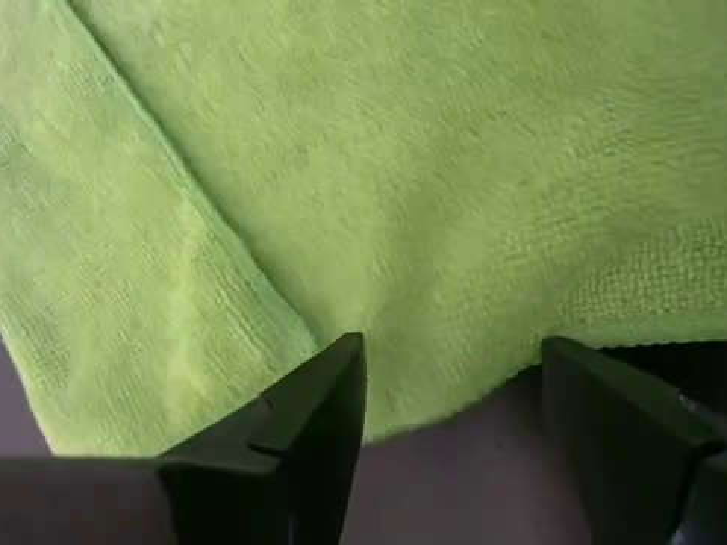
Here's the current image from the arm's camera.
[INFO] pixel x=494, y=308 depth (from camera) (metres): 0.10
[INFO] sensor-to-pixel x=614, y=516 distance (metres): 0.08
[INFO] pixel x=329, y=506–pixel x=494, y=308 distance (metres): 0.05
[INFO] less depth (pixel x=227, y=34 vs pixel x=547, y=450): pixel x=547, y=450
